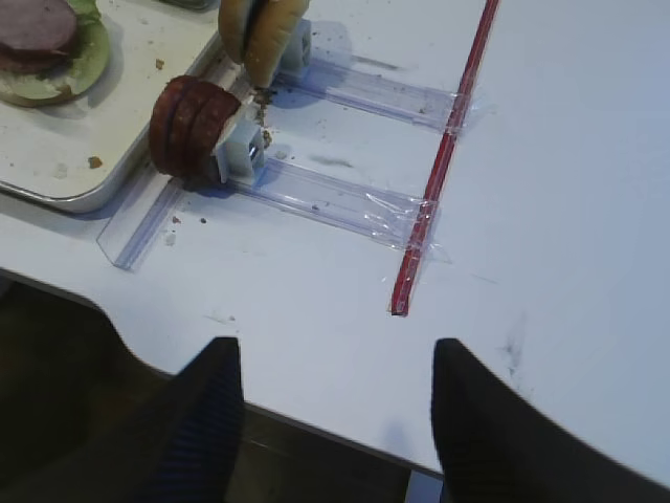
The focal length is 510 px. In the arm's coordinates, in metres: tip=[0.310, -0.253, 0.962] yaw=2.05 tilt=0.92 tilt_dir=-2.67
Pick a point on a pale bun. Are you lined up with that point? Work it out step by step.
Pale bun: at (280, 16)
Going straight down, the gripper lands at: (331, 469)
Offset right in the image ≈ -0.036 m
Offset up in the image ≈ 0.254 m
Image right, in the arm's axes = (cos(yaw), sin(yaw)) = (cos(2.05), sin(2.05)) = (-0.461, 0.887)
Image up, in the arm's axes = (-sin(yaw), cos(yaw)) = (-0.887, -0.461)
Move = offset right × image right + offset up × image up = -0.036 × (-0.461, 0.887) + 0.254 × (-0.887, -0.461) = (-0.209, -0.149) m
Goal = tip + move = (0.310, -0.253) + (-0.209, -0.149) = (0.101, -0.402) m
Length of the move = √((-0.209)² + (-0.149)²) = 0.257 m
Lined up (within 0.02 m)? 0.257 ≥ 0.02, so no
